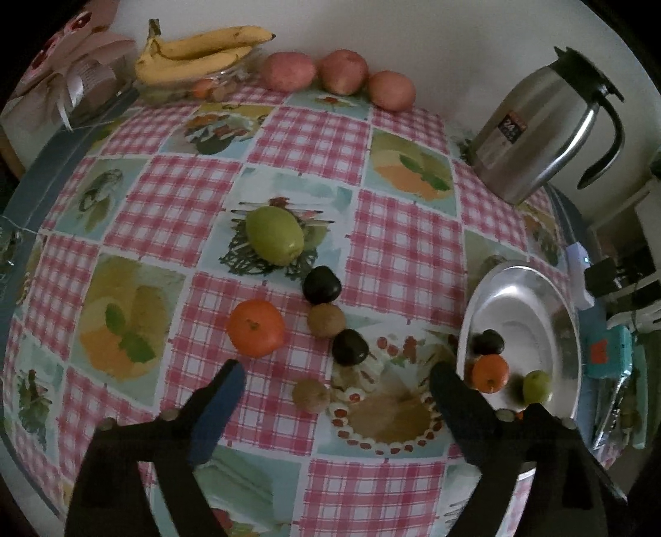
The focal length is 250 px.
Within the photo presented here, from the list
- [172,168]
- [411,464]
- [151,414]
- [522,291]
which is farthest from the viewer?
[522,291]

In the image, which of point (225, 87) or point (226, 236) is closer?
point (226, 236)

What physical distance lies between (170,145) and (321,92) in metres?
0.230

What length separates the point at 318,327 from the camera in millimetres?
173

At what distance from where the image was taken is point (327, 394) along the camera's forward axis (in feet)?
0.528

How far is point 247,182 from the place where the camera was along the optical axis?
219mm

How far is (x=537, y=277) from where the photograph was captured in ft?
0.731

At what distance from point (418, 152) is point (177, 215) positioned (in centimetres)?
28.7

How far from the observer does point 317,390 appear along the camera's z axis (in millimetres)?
158

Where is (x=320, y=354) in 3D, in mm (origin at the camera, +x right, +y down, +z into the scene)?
(-10, 48, 186)

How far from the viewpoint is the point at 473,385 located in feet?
0.632

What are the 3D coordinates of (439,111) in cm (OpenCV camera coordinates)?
(18.1, -31.1, 33.2)

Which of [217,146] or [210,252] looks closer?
[210,252]

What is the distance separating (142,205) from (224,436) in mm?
227

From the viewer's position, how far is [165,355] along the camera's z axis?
0.160 metres

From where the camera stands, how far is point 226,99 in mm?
259

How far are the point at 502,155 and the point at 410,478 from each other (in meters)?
0.381
